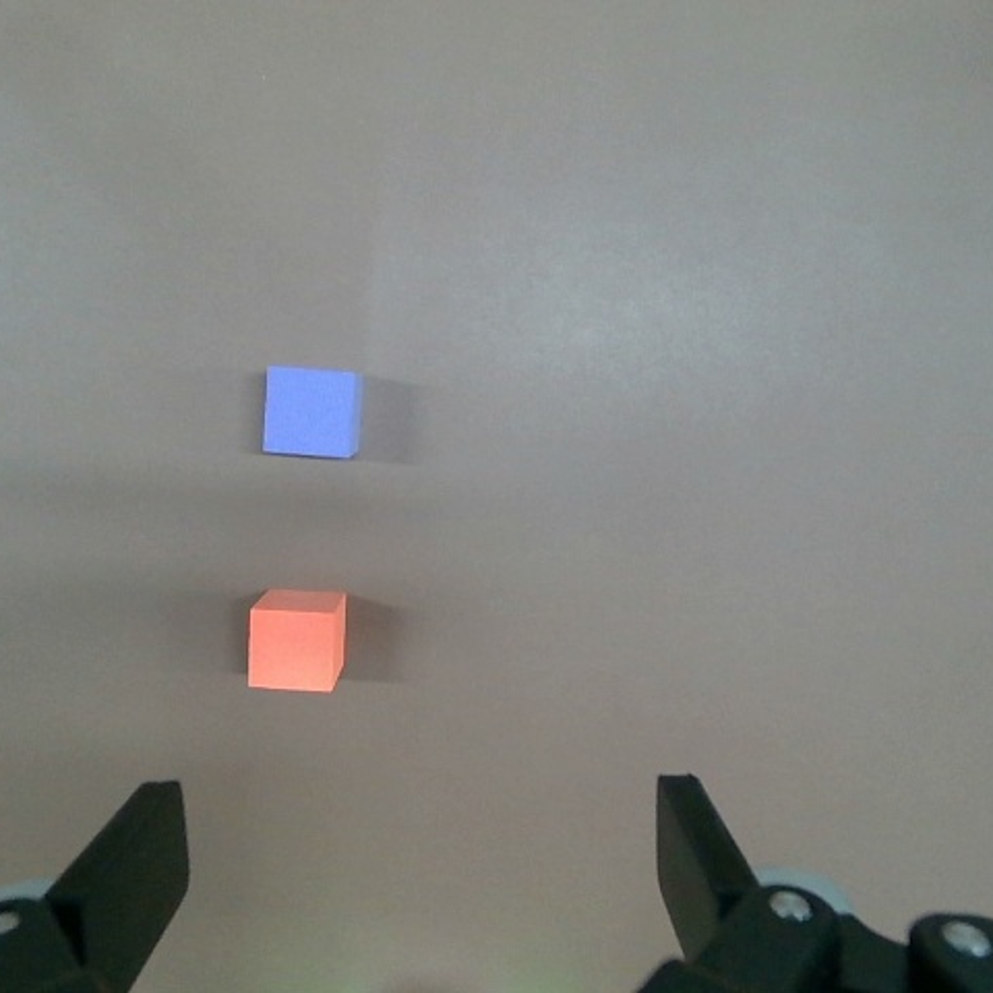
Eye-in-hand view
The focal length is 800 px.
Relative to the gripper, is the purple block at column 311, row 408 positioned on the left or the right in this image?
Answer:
Left
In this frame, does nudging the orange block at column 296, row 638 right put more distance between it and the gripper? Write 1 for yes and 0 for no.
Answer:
0
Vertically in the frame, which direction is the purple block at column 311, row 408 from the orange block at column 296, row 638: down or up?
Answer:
Up
